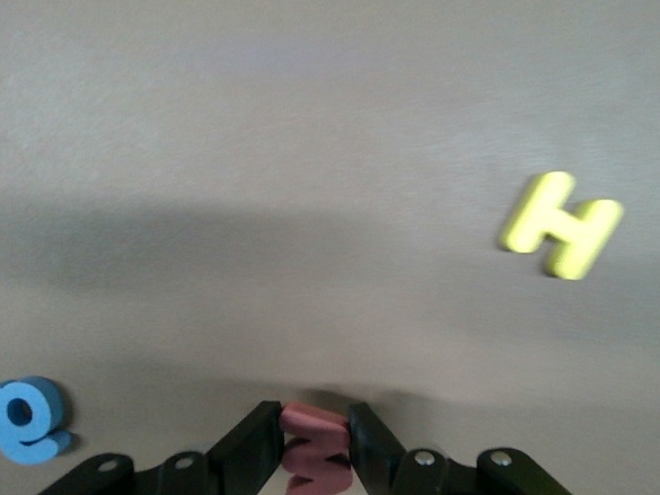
small red letter in frame: yes
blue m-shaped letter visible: no
blue letter visible: yes
